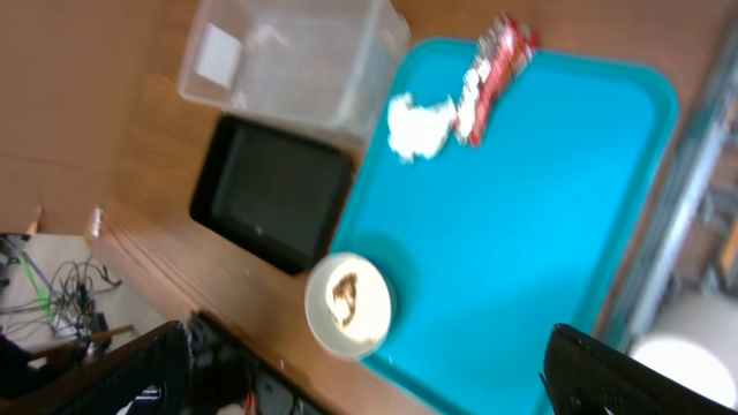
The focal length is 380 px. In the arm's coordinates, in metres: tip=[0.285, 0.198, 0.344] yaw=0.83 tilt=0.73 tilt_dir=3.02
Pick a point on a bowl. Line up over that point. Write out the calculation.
Bowl: pixel (347, 264)
Where the gripper would land: (516, 282)
Error right in the picture ≈ -0.202 m
Error up in the picture ≈ 0.019 m
Picture right, in the arm's axes = (cos(yaw), sin(yaw)) = (cos(0.83), sin(0.83)) = (0.675, 0.738)
Picture up, in the arm's axes = (-sin(yaw), cos(yaw)) = (-0.738, 0.675)
Move = error right × picture right + error up × picture up = -0.202 × (0.675, 0.738) + 0.019 × (-0.738, 0.675) = (-0.150, -0.136) m
New position = tip + move = (0.285, 0.198) + (-0.150, -0.136) = (0.135, 0.062) m
Length of the move = √((-0.150)² + (-0.136)²) = 0.202 m
Lined up before the move (within 0.02 m)? 0.202 ≥ 0.02, so no
